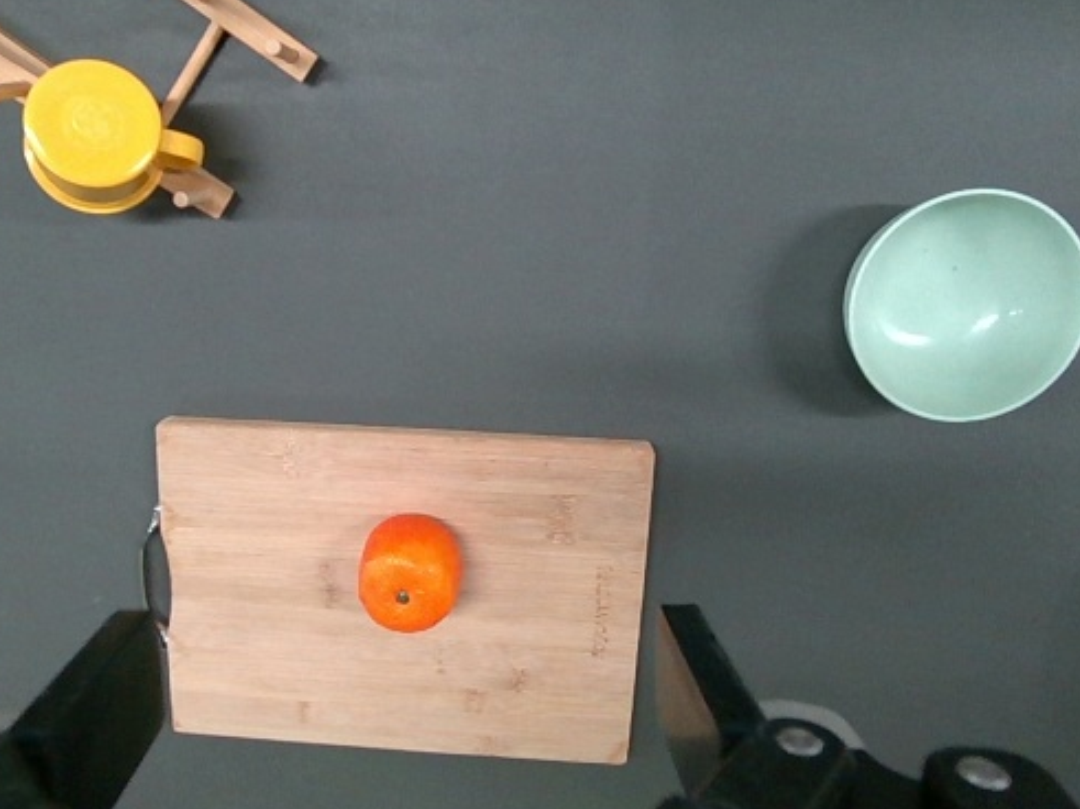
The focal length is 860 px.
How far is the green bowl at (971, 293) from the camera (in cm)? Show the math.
Actual size ≈ 13.4 cm
Edges: (968, 190), (968, 420)
Size in the image = 420 − 190 = 230 px
Distance from the camera = focal length × actual size / size in the image = 860 × 13.4 / 230 = 50.1 cm
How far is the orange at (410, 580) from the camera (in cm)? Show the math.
Actual size ≈ 7.1 cm
Edges: (410, 515), (410, 632)
Size in the image = 632 − 515 = 117 px
Distance from the camera = focal length × actual size / size in the image = 860 × 7.1 / 117 = 52.2 cm
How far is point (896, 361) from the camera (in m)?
0.519
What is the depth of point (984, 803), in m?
0.091
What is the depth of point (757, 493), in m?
0.564
